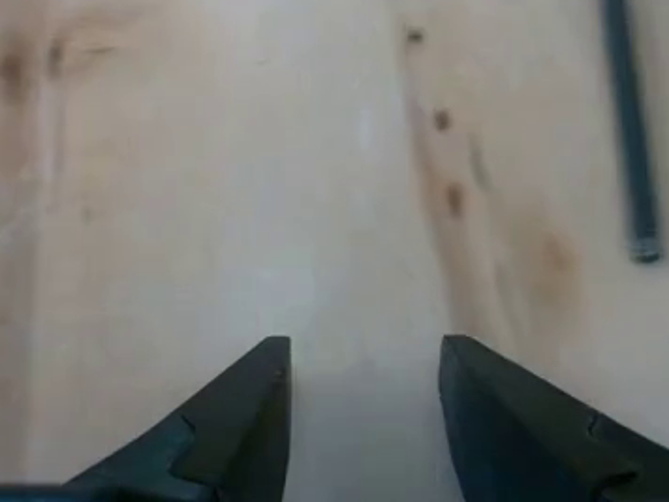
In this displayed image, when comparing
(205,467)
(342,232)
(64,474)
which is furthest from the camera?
(342,232)

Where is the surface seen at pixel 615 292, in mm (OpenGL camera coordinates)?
(55, -8, -121)

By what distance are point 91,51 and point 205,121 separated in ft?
0.12

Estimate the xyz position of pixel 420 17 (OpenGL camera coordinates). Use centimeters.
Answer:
(2.2, 5.9, -15.5)

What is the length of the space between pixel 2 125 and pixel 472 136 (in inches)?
4.28

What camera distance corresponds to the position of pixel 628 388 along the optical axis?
4.43 inches

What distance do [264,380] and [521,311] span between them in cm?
5.9

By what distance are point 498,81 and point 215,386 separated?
10.3 centimetres

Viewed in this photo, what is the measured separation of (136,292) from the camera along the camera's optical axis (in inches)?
4.76

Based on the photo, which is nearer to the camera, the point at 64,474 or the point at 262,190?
the point at 64,474

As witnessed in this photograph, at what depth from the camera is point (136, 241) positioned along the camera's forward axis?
0.414 feet

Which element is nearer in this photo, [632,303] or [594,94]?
[632,303]

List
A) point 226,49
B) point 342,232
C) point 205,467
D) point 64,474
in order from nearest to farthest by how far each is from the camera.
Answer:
1. point 205,467
2. point 64,474
3. point 342,232
4. point 226,49

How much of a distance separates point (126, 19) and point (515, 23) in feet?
0.32

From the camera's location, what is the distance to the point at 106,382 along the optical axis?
0.370 feet

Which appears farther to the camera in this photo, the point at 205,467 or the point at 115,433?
the point at 115,433

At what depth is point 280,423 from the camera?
88mm

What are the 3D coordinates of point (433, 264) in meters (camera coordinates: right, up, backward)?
(0.020, -0.003, -0.124)

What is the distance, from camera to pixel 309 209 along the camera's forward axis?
0.425 ft

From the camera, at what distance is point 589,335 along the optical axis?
11.7cm

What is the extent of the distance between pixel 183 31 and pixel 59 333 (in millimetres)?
82

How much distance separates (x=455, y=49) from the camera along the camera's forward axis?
5.91 inches

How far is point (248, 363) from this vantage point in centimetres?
9.1
